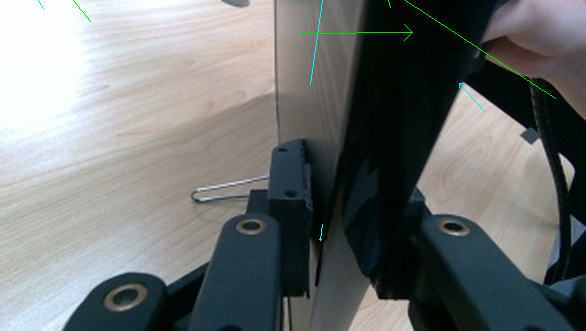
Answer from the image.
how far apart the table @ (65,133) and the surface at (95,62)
96 millimetres
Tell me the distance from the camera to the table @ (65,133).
281 millimetres
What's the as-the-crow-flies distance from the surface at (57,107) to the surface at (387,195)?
314 millimetres
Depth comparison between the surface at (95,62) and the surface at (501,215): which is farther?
the surface at (501,215)
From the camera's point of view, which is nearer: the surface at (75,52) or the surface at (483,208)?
the surface at (75,52)
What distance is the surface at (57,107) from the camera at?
294 millimetres
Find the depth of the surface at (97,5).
398 millimetres
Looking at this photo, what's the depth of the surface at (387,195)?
68 millimetres
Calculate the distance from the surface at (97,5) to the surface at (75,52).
90 millimetres
